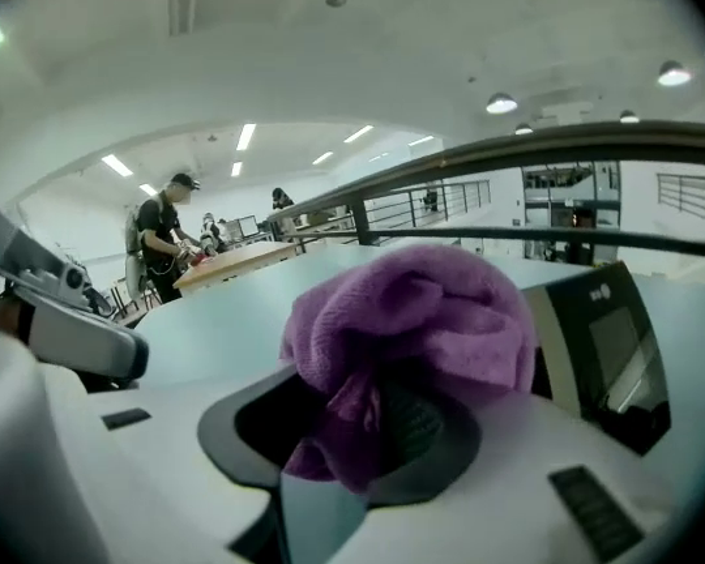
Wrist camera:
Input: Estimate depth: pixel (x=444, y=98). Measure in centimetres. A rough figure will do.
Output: Somewhere near 270 cm.
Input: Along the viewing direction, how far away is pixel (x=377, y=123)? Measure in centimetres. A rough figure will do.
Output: 249 cm, roughly.
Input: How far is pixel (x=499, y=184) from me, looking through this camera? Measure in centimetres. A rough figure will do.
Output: Approximately 493 cm.
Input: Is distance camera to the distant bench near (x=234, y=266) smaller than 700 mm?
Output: No.
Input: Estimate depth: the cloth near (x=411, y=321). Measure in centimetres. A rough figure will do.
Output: Estimated at 9 cm.
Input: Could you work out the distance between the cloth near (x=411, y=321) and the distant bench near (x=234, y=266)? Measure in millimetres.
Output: About 1249 mm.
